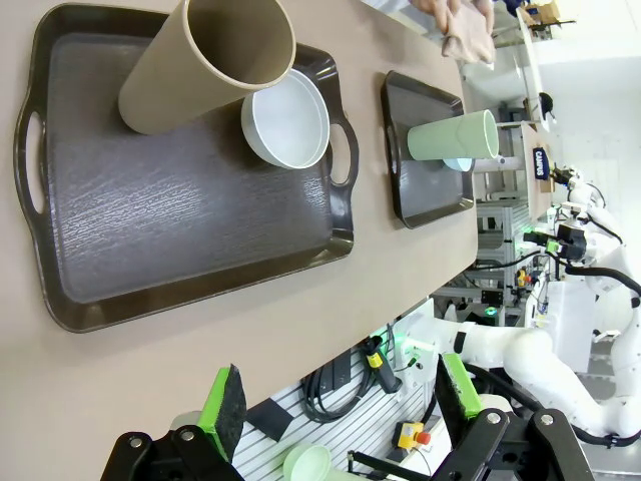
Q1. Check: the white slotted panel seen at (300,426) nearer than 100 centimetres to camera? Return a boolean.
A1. True

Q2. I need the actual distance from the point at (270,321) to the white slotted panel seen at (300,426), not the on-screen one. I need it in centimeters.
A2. 36.6 centimetres

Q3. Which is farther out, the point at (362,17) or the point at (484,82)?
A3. The point at (484,82)

